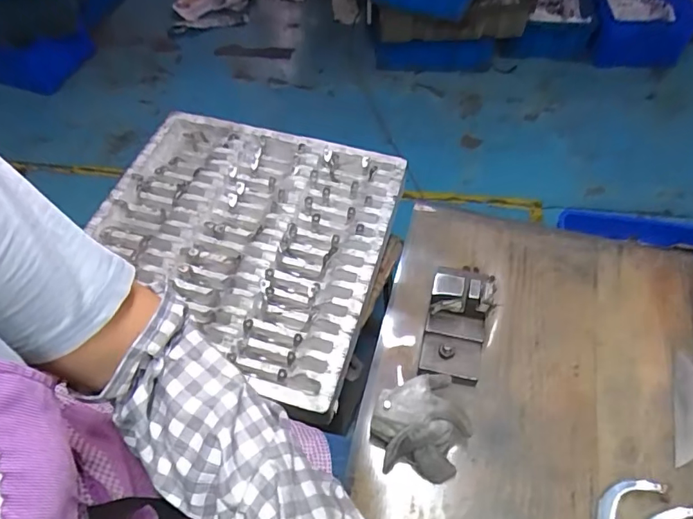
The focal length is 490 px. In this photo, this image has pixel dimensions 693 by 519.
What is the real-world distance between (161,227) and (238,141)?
0.805 ft

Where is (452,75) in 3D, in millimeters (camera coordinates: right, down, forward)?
(427, -739, 1976)

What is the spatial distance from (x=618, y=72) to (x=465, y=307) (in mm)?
2021

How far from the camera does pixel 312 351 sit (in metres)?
0.799

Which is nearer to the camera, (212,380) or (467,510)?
(212,380)

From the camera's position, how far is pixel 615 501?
46.1cm

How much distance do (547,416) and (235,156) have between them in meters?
0.779

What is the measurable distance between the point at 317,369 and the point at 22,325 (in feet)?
1.783

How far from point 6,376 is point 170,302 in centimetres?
11.3

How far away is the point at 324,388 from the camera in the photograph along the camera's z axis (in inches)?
29.86

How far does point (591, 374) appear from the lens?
20.99 inches

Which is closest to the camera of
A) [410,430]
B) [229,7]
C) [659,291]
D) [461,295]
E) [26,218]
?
[26,218]

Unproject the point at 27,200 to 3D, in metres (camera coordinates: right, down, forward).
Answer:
(-0.174, -0.032, 0.269)

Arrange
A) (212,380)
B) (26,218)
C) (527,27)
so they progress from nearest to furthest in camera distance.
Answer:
1. (26,218)
2. (212,380)
3. (527,27)

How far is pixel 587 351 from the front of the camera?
546 millimetres

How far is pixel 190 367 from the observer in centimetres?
34.8

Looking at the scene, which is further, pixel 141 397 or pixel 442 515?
pixel 442 515

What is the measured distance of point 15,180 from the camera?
0.865ft

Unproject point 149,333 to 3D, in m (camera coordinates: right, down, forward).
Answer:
(-0.131, 0.049, 0.327)

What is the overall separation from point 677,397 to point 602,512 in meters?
0.153

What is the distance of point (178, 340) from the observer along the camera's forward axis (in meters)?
0.358

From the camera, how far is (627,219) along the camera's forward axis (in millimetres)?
1478

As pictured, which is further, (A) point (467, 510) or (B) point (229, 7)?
(B) point (229, 7)
